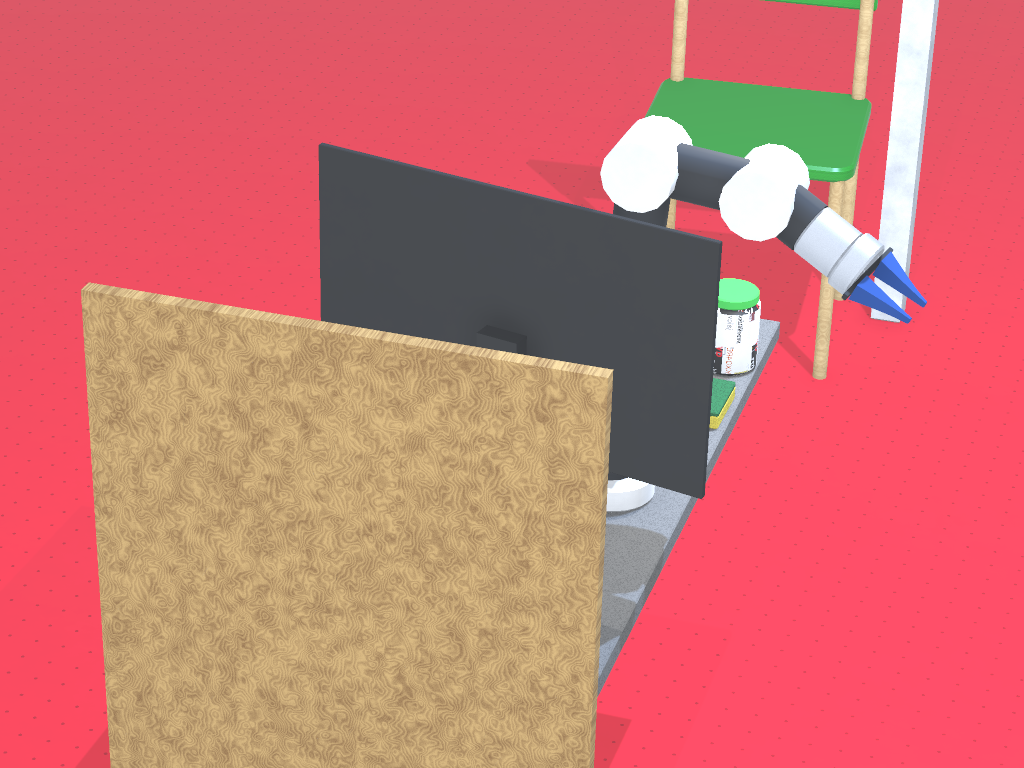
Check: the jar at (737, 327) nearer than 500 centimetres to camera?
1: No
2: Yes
2
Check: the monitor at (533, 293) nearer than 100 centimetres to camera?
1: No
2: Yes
1
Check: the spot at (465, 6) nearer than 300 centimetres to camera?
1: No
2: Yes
1
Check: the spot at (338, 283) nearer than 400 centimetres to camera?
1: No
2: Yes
2
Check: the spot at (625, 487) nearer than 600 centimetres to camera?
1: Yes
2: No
1
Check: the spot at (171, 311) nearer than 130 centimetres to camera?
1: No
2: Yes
1
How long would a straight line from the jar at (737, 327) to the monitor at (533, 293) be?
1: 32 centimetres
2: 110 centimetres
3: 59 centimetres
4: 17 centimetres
3
